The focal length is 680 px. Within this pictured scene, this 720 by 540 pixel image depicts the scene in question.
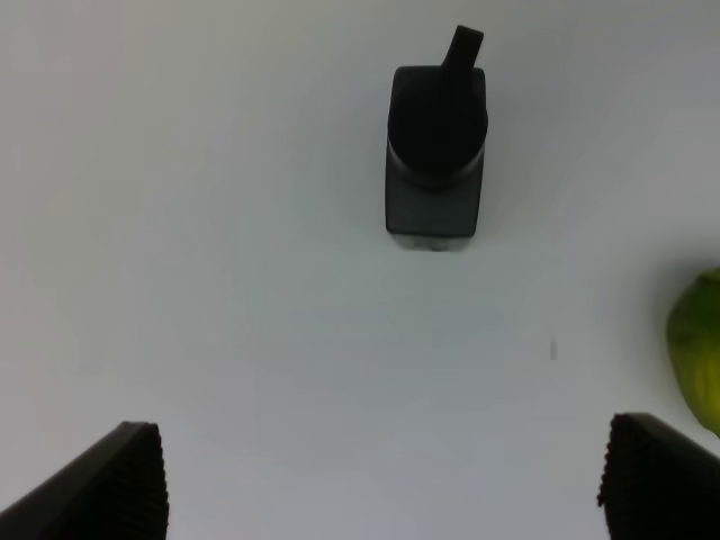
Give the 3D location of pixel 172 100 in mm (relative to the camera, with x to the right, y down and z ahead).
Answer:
(-101, -90, 375)

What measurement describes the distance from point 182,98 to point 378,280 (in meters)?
0.146

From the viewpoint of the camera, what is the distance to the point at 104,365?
37.0 cm

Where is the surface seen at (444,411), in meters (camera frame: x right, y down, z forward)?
(0.043, 0.073, 0.341)

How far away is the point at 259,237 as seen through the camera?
0.362 m

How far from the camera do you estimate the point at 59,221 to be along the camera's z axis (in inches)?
14.95

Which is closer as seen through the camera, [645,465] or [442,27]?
[645,465]

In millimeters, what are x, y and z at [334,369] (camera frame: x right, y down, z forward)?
(-12, 54, 351)

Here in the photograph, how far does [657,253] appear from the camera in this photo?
0.332 meters

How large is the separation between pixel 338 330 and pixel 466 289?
0.225ft

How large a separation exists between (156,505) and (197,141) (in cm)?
29.1

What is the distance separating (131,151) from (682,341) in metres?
0.290

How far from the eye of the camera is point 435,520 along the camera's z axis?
1.109ft

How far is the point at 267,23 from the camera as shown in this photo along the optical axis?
0.370 meters

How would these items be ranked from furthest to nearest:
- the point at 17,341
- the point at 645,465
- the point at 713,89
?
the point at 17,341 → the point at 713,89 → the point at 645,465

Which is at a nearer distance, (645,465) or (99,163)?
(645,465)

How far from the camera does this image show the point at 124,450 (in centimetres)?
9.8

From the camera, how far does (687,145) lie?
1.094 ft

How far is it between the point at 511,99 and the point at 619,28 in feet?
0.203

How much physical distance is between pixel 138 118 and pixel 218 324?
0.399 feet

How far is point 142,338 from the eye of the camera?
368mm

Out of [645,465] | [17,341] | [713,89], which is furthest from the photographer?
[17,341]
